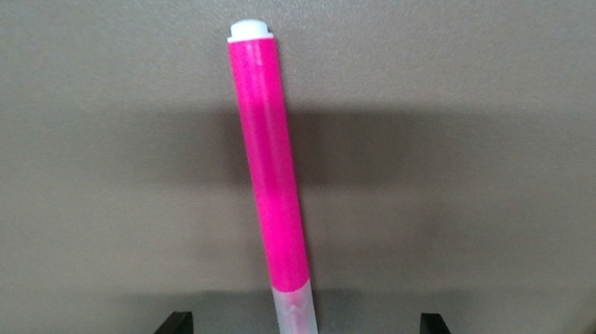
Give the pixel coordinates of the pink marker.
272,200
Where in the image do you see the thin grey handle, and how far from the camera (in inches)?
I don't see any thin grey handle in this image.
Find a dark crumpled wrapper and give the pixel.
I don't see a dark crumpled wrapper.
